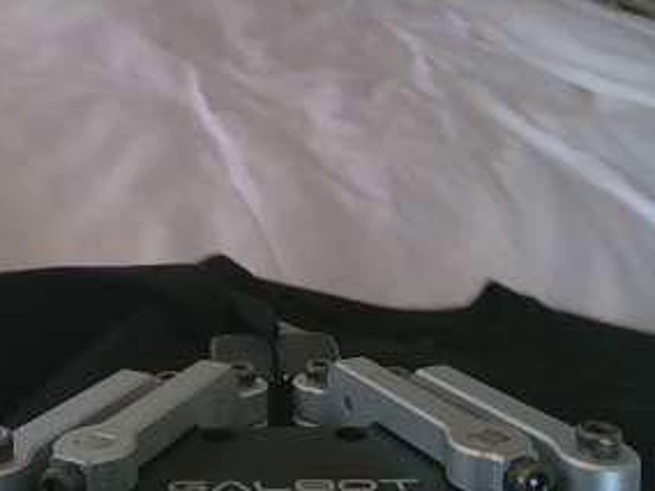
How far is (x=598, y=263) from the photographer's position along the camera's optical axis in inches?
24.98

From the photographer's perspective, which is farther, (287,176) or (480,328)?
(287,176)

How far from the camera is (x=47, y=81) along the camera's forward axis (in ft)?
2.025

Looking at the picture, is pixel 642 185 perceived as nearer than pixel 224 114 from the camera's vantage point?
No

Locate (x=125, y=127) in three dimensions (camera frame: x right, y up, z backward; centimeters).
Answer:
(-13.4, 7.8, -58.9)

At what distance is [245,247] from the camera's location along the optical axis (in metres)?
0.495

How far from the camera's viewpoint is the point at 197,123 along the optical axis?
0.631 metres

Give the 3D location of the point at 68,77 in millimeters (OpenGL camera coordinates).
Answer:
(-189, 122, -638)

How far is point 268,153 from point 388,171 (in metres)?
0.093

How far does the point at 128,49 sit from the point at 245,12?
1.026 ft

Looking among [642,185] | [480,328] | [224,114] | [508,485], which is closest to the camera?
[508,485]

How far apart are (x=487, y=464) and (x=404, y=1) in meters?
1.422

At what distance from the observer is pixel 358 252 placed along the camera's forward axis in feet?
1.760

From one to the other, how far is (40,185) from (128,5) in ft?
1.292

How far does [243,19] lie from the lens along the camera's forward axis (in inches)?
38.07

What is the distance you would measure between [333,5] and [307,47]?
303 millimetres

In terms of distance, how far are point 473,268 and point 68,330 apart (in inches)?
11.67

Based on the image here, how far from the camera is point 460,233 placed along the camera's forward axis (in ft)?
1.987

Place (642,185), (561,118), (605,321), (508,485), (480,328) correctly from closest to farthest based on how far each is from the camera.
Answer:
(508,485)
(480,328)
(605,321)
(642,185)
(561,118)

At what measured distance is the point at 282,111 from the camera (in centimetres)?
72.1

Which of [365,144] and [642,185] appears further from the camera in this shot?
[642,185]

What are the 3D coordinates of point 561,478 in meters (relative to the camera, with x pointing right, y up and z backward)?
(0.031, -0.031, -0.131)

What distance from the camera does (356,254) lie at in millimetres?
532
